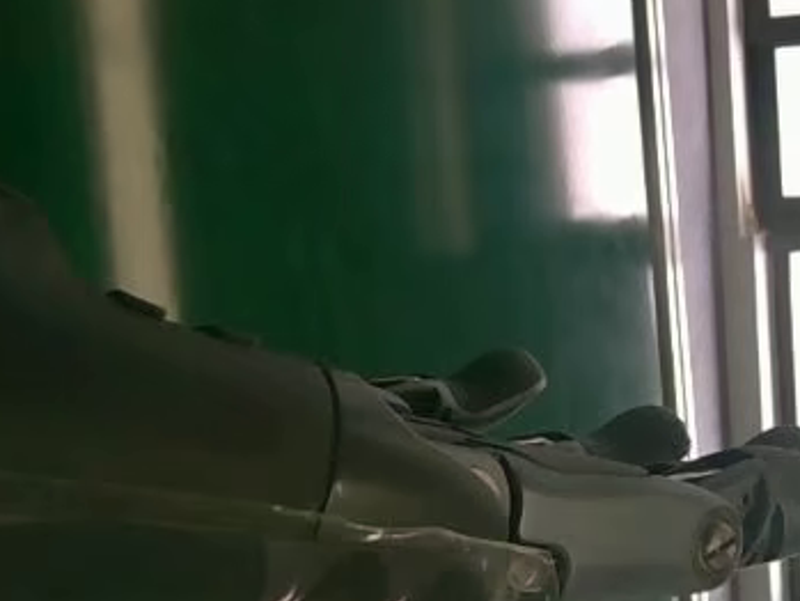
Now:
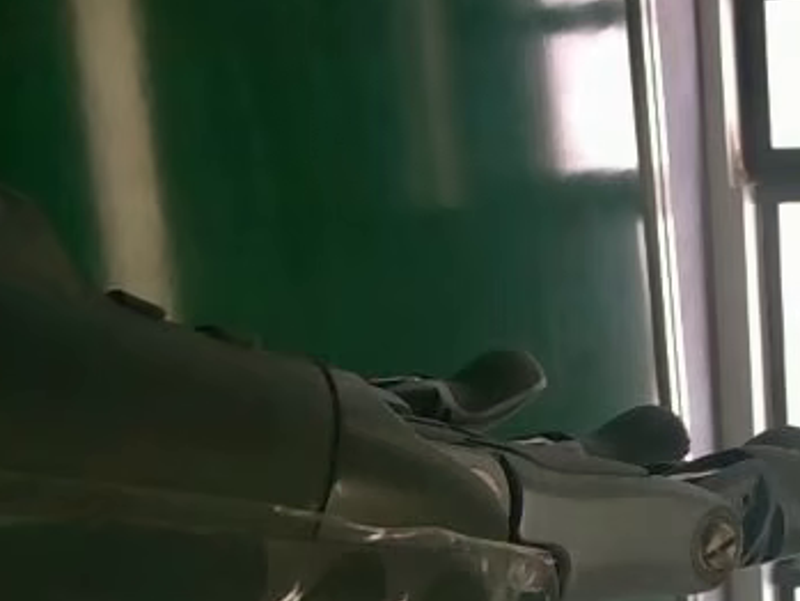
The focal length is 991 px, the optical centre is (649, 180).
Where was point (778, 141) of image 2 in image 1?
[788, 189]
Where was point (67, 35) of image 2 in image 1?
[83, 83]
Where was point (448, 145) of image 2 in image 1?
[457, 192]
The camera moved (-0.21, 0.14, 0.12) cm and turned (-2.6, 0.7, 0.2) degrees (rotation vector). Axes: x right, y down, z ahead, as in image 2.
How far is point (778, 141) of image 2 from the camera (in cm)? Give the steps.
Same point in image 1: (788, 189)
Lens distortion: small
Corrected for the turn = (788, 189) rotated by (2.6, -0.7, -0.2) degrees = (776, 144)
Parallax in y = 144 - 141 = 3 px, too small to triangulate
Estimated depth ≈ 276.2 cm
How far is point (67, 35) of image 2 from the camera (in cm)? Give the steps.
Same point in image 1: (83, 83)
Lens distortion: small
Corrected for the turn = (83, 83) rotated by (2.6, -0.7, -0.2) degrees = (63, 39)
Parallax in x = 63 - 67 = -4 px, too small to triangulate
Estimated depth ≈ 42.7 cm
